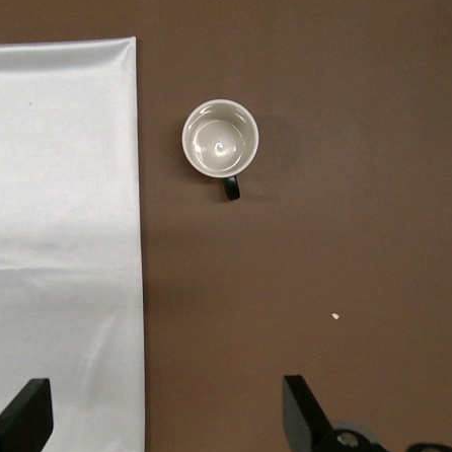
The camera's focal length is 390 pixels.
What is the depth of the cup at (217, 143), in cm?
52.7
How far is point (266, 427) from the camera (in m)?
0.622
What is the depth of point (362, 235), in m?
0.574
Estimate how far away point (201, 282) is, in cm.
59.5
